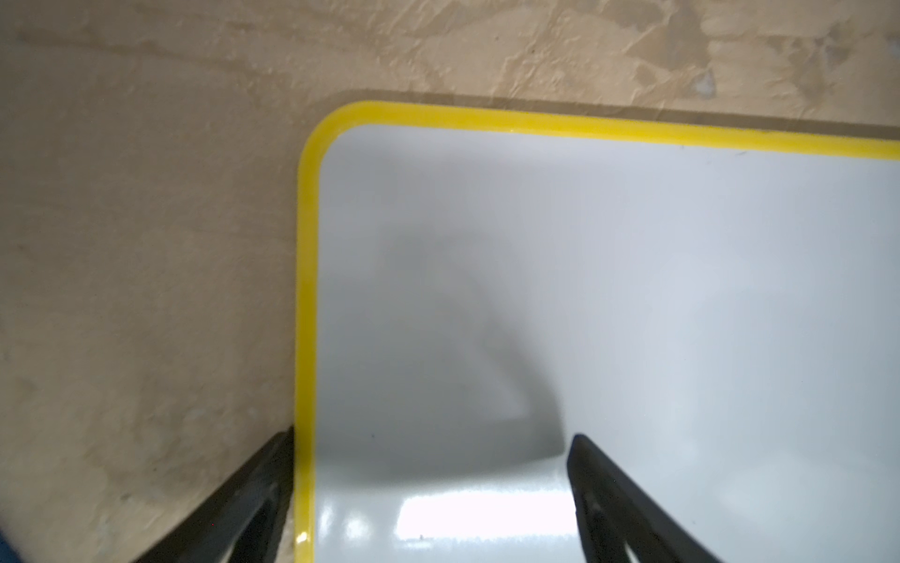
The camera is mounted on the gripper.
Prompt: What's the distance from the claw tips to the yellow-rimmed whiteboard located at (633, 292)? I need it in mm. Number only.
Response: 74

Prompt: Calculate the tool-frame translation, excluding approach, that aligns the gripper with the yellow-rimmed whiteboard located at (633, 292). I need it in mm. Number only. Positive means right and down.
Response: 58, -42

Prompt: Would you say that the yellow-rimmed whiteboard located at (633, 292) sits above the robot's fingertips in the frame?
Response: yes

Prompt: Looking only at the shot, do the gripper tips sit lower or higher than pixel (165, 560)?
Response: higher

